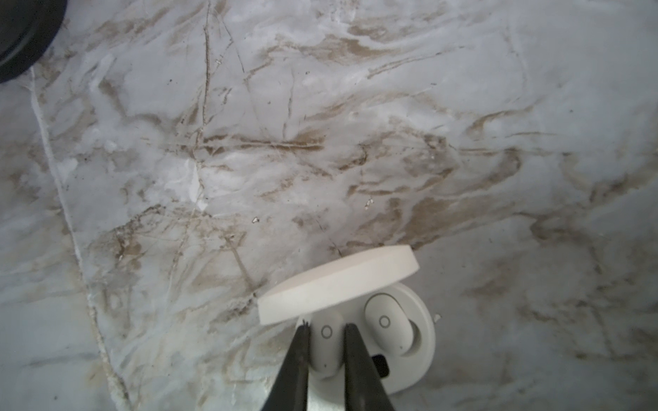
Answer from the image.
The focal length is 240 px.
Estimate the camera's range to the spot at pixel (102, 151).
0.165 meters
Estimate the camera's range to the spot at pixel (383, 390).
0.064 meters
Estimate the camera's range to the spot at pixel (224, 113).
0.152 meters
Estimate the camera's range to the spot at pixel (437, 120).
0.126 meters
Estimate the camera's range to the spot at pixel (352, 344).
0.081 meters
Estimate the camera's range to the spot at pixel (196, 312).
0.133 meters
